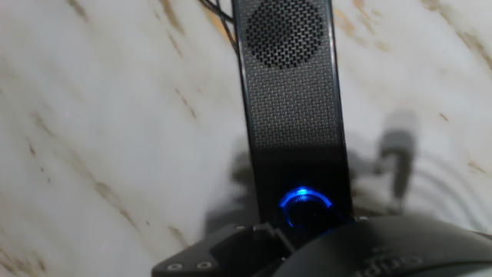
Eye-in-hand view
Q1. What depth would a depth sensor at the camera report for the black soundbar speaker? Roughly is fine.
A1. 22 centimetres.

